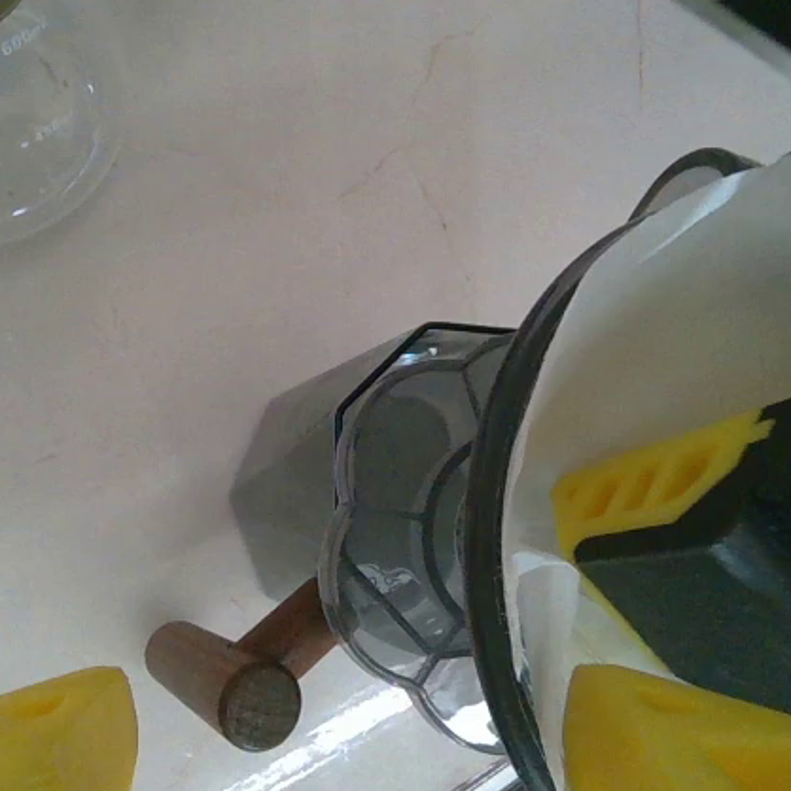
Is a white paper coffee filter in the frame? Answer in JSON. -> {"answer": true}
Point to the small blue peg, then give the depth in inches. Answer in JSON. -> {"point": null, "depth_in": null}
